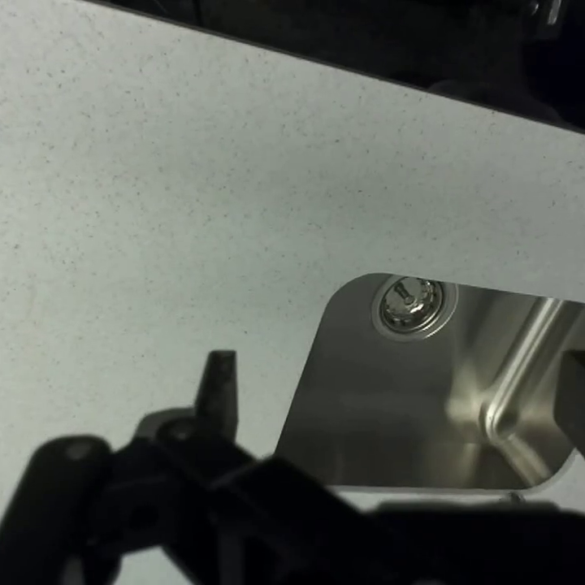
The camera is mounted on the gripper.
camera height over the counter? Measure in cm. The camera is at 42.5 centimetres.
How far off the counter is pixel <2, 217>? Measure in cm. It's 0.0 centimetres up.
